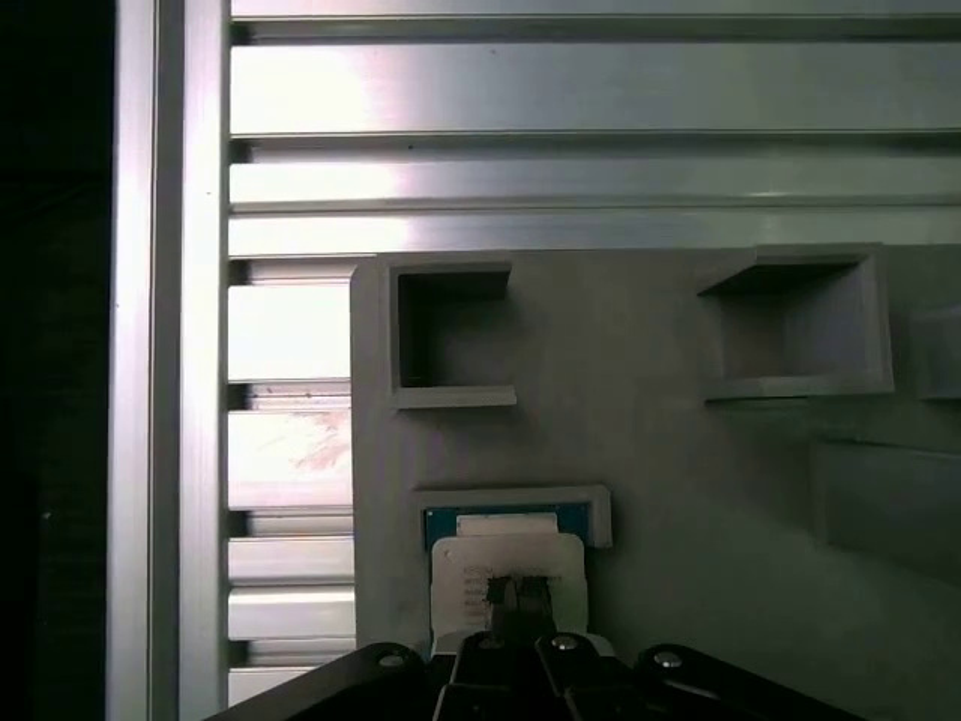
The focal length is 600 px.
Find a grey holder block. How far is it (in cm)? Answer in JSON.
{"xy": [799, 311], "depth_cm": 17.5}
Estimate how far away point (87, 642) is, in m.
0.99
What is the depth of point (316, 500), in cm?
18.6
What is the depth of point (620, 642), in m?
0.18
